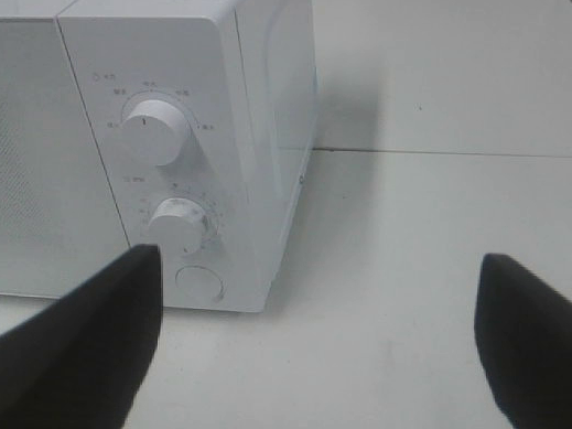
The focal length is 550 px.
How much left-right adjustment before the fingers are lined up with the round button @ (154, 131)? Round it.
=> 0.09 m left, more or less.
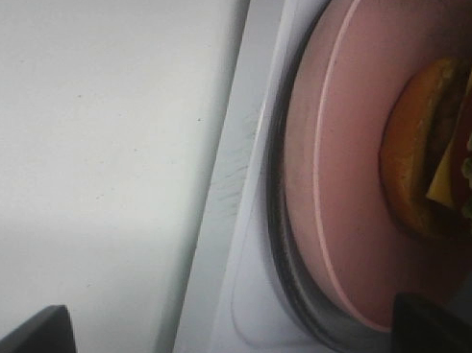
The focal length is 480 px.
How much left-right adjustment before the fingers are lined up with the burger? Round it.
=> 0.11 m right, more or less.
